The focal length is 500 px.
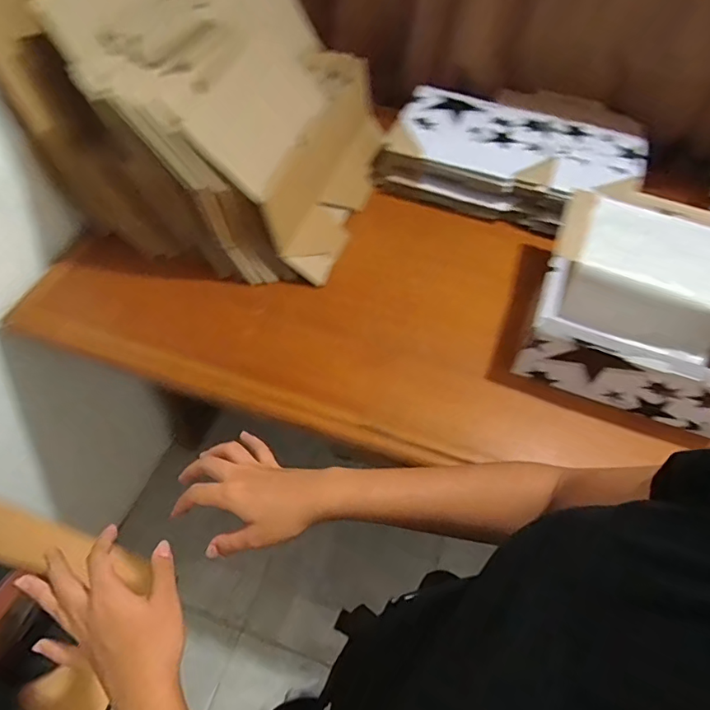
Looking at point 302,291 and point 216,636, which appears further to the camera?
point 216,636

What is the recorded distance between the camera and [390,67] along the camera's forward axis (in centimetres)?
132.9

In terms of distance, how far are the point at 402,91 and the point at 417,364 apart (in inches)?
39.35

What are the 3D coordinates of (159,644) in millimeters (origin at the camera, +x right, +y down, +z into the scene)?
(-138, 205, 350)

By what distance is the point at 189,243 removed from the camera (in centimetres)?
77.2

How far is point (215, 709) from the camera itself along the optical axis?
1074mm

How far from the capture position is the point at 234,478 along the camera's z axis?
0.428m

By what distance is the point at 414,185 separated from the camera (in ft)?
2.977

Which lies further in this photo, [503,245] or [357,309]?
[503,245]

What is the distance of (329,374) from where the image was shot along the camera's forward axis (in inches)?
27.51

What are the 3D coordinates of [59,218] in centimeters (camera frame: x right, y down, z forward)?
(-45.7, -21.1, 76.7)

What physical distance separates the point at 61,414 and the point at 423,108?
1052 millimetres

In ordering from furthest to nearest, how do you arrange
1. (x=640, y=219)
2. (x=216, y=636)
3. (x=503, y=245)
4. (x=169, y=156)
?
(x=216, y=636) > (x=503, y=245) > (x=640, y=219) > (x=169, y=156)

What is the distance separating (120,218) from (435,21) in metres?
0.819

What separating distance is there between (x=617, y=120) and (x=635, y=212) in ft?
1.577

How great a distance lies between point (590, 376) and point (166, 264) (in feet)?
2.197

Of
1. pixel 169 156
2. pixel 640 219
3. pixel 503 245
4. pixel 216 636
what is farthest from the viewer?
pixel 216 636

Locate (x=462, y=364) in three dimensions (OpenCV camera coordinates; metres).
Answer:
(0.158, 0.014, 0.730)

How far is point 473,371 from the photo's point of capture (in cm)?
71.9

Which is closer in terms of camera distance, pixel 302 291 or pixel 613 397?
pixel 613 397

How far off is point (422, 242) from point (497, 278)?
0.144 meters

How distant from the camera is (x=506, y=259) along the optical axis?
34.28 inches

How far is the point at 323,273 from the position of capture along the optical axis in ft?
2.606
